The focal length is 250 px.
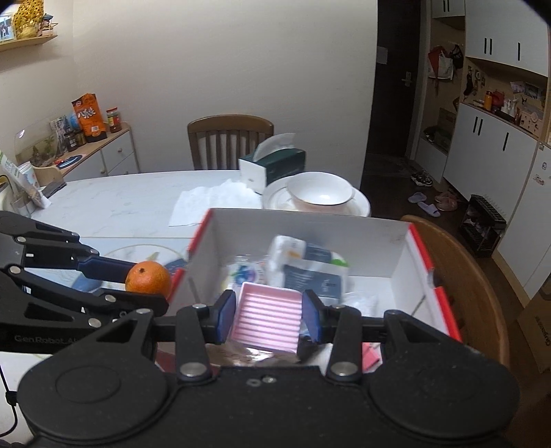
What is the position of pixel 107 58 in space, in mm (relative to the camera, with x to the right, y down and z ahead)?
(-870, -954, 924)

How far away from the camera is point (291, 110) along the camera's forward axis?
1162mm

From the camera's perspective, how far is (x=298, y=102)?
44.69 inches

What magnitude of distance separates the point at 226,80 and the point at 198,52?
214 millimetres

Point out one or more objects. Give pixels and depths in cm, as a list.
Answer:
- box (309, 228): 34.1 cm
- pink ridged tray (267, 318): 14.6 cm

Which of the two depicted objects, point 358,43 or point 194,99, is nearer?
point 358,43

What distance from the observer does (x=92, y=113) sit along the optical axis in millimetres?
940

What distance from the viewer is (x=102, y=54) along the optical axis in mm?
901

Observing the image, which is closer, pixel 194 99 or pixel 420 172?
pixel 194 99

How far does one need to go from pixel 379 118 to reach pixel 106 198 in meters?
2.853

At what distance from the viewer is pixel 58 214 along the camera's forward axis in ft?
1.800

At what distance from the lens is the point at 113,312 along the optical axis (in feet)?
0.387

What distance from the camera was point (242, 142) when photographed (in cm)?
125.0

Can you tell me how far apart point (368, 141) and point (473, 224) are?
5.109 ft

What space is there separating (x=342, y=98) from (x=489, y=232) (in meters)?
1.451

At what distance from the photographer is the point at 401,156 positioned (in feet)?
9.186

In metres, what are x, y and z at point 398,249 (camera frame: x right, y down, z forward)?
(0.187, 0.020, 0.338)

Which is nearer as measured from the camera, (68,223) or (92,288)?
(92,288)
